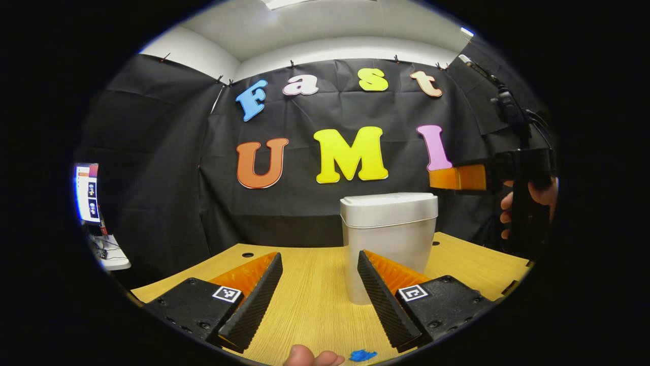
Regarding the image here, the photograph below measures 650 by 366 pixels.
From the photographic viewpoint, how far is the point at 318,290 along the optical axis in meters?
0.35

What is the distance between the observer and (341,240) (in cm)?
67.3

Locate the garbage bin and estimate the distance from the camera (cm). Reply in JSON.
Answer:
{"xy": [389, 239], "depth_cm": 24.7}

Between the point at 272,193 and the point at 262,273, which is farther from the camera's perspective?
the point at 272,193

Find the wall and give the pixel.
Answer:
(152, 152)

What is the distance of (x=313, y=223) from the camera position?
677 mm

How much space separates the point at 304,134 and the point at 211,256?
3.052 ft

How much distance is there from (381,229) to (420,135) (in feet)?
2.29

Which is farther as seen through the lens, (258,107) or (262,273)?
(258,107)

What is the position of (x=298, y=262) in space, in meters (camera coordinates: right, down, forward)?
(-0.088, 0.314, 0.533)

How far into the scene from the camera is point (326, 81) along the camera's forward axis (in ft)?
2.52

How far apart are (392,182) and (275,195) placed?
53.5 cm

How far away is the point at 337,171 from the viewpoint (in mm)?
714

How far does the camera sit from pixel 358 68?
749 millimetres

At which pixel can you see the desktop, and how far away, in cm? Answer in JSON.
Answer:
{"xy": [309, 304], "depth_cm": 28.7}

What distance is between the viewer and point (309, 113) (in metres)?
0.76

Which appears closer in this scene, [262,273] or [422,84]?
[262,273]

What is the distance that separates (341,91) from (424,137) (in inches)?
20.80

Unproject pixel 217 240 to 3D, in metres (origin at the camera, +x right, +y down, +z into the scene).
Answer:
(-0.583, 0.340, 0.714)

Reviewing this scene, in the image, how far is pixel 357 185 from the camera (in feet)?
2.27
